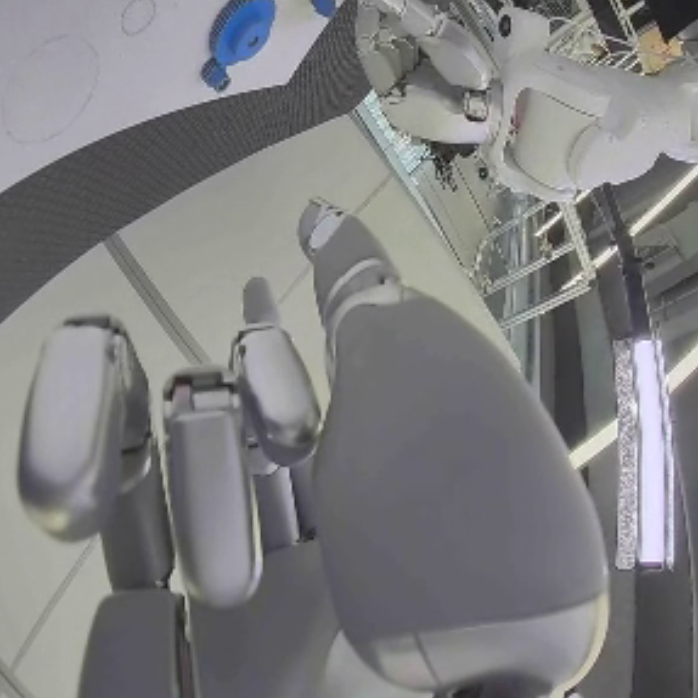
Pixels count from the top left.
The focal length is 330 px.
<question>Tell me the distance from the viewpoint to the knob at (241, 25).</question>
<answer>20.5 centimetres</answer>
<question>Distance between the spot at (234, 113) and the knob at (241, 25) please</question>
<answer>16.4 centimetres</answer>
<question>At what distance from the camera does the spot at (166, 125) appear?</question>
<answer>26.5 centimetres</answer>
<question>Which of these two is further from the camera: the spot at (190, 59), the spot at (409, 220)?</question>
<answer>the spot at (409, 220)</answer>
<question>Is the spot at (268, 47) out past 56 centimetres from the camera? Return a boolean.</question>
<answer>false</answer>
